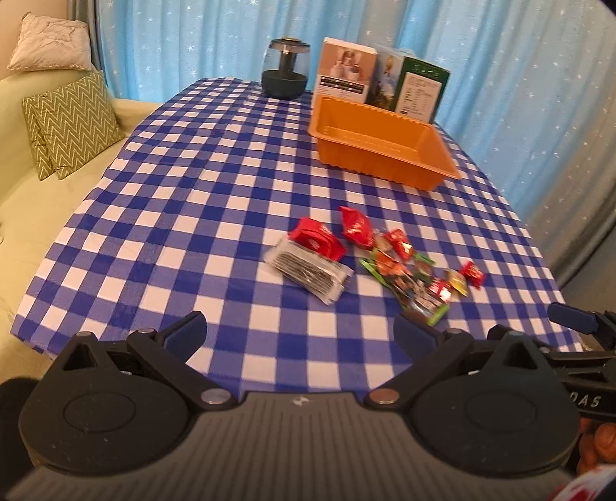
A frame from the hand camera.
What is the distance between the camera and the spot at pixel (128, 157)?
Around 16.0 inches.
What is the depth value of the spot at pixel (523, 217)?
Around 40.4 inches.
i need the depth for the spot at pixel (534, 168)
Around 32.6 inches.
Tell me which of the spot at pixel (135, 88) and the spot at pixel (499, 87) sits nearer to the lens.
The spot at pixel (499, 87).
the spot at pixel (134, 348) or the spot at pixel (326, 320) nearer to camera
The spot at pixel (134, 348).
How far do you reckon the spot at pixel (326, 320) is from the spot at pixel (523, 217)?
Around 49.8 inches.
